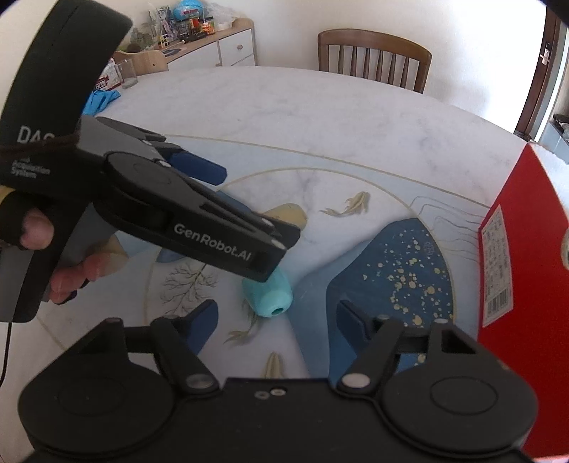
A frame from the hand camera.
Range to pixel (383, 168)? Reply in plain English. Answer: Measured from the camera, pixel (383, 168) is 27.0cm away.
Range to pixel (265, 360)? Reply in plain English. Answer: Measured from the camera, pixel (265, 360) is 16.3cm away.
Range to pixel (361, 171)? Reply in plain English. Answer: Measured from the camera, pixel (361, 171) is 26.7cm away.
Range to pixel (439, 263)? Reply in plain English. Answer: Measured from the camera, pixel (439, 263) is 19.6cm away.
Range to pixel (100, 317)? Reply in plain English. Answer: Measured from the camera, pixel (100, 317) is 18.2cm away.
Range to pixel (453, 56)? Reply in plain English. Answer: Measured from the camera, pixel (453, 56) is 71.2cm away.
